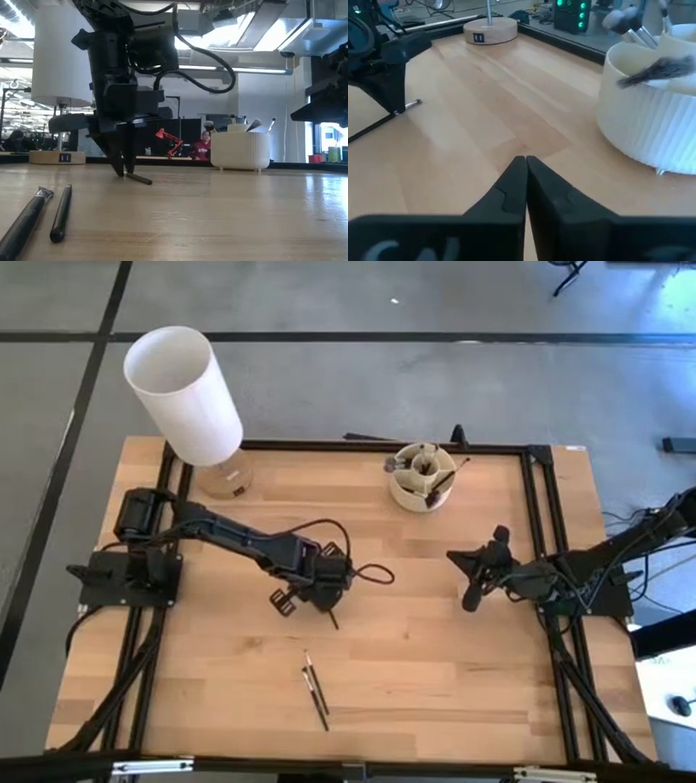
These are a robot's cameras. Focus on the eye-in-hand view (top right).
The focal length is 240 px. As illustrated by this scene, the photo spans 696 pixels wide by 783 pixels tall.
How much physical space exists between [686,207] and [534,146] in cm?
13.0

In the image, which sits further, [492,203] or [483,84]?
[483,84]

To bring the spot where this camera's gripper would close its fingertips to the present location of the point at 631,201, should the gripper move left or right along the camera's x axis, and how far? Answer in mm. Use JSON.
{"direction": "right", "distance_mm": 83}

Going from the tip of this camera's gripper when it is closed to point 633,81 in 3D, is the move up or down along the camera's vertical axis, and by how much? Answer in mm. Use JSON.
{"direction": "up", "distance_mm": 51}

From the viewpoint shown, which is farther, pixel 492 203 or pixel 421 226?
pixel 492 203

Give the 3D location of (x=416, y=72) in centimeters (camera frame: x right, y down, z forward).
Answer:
(-17.0, -9.3, 36.4)

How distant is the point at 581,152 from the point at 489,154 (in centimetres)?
8.8

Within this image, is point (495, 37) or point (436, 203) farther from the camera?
point (495, 37)

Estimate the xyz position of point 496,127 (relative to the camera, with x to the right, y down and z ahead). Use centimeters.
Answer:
(-2.8, -0.4, 25.7)

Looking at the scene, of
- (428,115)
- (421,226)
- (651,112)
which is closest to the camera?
(421,226)

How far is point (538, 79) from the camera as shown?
342 millimetres

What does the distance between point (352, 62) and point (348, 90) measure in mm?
113

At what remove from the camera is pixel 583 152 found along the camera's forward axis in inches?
9.05

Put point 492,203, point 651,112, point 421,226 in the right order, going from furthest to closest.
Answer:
point 651,112
point 492,203
point 421,226

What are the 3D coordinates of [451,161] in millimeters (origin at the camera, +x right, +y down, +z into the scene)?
(-66, 29, 217)

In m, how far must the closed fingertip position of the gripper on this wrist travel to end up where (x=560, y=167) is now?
0.111

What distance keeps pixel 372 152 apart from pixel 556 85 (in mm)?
240

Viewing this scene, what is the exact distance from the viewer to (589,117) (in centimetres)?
27.5

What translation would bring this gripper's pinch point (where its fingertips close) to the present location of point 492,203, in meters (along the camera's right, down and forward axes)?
(-0.010, 0.002, -0.046)

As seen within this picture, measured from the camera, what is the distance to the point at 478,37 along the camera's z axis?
0.435 metres

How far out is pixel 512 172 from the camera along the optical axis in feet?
0.281

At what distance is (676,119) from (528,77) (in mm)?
212

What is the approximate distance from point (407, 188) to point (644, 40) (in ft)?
0.827

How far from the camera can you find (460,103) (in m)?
0.293

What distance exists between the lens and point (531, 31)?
0.475m

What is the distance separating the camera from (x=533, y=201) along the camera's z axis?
0.088m

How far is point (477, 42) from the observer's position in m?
0.441
